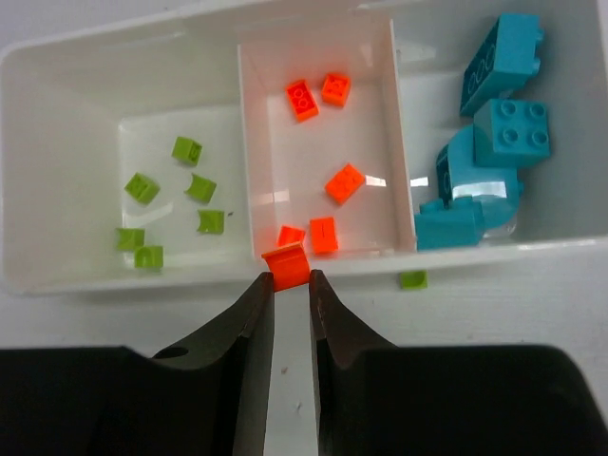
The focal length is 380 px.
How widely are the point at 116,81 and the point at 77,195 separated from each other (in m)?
0.081

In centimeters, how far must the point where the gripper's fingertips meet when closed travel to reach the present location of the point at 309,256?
10.8

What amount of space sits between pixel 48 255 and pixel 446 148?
0.251 meters

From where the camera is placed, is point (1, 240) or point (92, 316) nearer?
point (1, 240)

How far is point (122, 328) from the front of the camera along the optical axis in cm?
28.7

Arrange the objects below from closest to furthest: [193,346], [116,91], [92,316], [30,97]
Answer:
[193,346] → [30,97] → [116,91] → [92,316]

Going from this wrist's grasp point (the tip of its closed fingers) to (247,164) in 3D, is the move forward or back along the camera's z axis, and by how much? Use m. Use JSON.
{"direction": "forward", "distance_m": 0.059}

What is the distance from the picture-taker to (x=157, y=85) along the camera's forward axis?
25.4 centimetres

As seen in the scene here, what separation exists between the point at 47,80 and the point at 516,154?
0.280 m

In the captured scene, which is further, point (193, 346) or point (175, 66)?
point (175, 66)

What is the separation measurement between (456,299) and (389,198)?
0.082 meters

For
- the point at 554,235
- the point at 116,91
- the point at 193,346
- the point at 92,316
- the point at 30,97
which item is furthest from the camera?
the point at 92,316

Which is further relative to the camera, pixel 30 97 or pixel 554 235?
pixel 30 97

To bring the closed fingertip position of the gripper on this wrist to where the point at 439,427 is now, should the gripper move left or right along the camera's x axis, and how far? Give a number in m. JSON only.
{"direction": "right", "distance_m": 0.016}

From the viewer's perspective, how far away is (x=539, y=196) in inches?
8.41

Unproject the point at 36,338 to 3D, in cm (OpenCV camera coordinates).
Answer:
(-21.6, 8.7, 29.8)

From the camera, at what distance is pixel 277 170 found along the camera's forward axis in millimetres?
271

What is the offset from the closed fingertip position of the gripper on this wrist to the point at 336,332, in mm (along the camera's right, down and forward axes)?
(12, 4, -65)

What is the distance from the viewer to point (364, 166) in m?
0.262

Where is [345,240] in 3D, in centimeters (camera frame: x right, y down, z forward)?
(2.7, 0.7, 26.1)

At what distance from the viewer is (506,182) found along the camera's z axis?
21.4 centimetres

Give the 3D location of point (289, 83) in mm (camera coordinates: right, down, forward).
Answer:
(-12, -104, 263)

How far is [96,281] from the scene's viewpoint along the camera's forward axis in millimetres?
195

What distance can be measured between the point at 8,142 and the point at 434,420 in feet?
0.857

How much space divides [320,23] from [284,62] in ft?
0.136

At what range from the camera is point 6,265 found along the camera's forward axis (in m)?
0.202

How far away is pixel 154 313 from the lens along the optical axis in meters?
0.284
